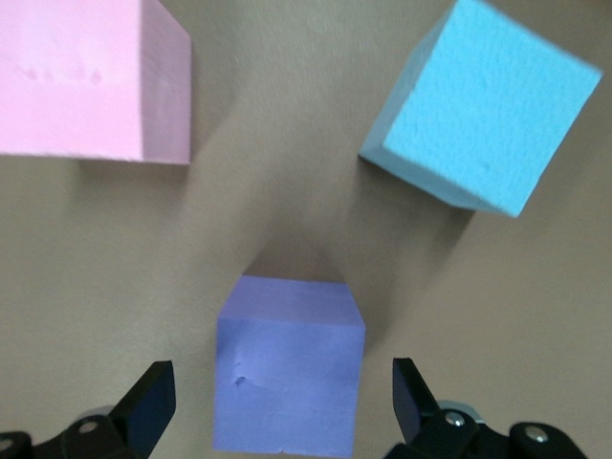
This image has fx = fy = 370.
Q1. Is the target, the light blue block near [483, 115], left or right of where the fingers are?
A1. Right!

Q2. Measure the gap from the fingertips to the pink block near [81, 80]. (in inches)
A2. approx 5.4 in

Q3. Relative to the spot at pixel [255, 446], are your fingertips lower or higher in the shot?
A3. Higher

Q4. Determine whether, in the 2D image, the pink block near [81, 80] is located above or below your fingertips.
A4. Above

